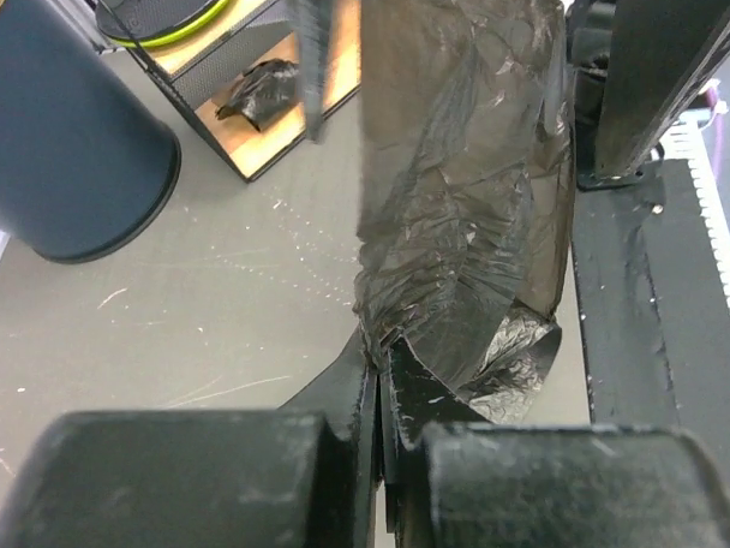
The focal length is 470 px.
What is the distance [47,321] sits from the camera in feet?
1.831

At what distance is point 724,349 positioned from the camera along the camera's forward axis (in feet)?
1.183

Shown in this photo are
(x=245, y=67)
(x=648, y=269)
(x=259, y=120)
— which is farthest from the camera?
(x=245, y=67)

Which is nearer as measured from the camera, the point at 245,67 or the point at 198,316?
the point at 198,316

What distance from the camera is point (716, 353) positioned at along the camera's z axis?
1.183ft

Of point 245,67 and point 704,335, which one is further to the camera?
point 245,67

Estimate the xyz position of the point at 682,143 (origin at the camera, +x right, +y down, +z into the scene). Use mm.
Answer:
(310, -127, 444)

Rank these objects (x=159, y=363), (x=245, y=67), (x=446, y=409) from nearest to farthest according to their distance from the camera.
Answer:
(x=446, y=409) < (x=159, y=363) < (x=245, y=67)

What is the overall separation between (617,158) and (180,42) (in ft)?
1.370

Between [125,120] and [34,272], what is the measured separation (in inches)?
9.30

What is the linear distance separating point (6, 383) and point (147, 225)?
23.4 cm

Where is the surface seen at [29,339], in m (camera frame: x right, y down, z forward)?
(-0.392, 0.077, 0.553)

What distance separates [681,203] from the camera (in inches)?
16.43

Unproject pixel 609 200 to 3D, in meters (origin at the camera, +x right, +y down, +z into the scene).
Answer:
(0.233, -0.071, 0.439)

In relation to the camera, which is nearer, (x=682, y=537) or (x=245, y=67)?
(x=682, y=537)

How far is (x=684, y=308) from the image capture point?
0.381 m

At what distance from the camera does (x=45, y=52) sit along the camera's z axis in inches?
17.22

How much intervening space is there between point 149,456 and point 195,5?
0.474 metres

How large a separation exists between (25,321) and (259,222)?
1.017 feet

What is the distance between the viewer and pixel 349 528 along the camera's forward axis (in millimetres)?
62

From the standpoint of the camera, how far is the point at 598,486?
0.030 metres

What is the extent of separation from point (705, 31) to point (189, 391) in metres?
0.479

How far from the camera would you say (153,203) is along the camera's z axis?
1.904 ft
